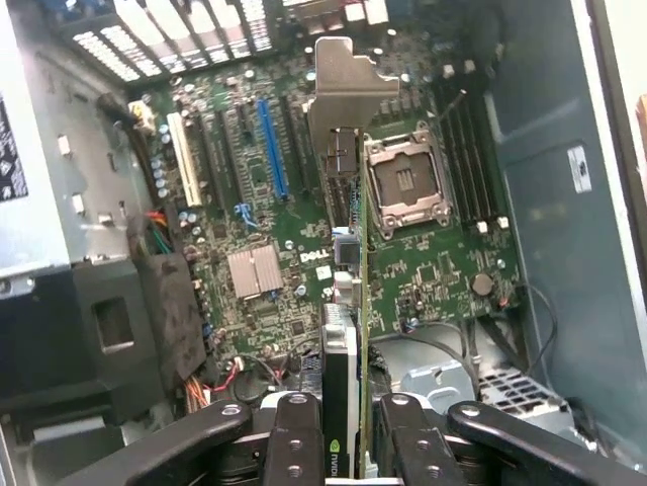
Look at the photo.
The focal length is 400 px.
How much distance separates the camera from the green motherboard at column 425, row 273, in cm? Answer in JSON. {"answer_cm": 38.2}
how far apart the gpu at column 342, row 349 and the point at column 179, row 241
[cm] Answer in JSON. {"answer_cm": 27.6}
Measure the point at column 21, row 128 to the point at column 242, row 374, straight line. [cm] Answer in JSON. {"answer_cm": 26.2}
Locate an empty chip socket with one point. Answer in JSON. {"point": [404, 182]}
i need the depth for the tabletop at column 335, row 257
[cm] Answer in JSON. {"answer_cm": null}
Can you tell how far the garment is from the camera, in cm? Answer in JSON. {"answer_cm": null}
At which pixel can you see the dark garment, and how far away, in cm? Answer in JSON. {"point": null, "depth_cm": null}
